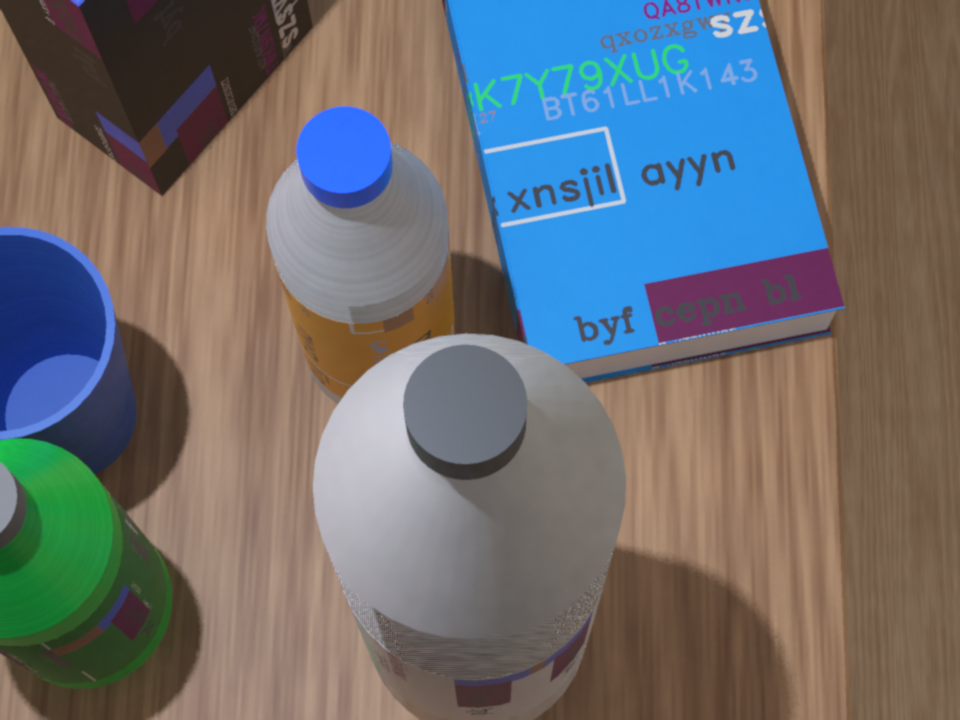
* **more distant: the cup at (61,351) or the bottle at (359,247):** the cup
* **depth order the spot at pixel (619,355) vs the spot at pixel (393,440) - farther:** the spot at pixel (619,355)
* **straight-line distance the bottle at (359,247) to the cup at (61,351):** 20 centimeters
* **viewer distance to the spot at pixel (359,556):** 51 centimeters
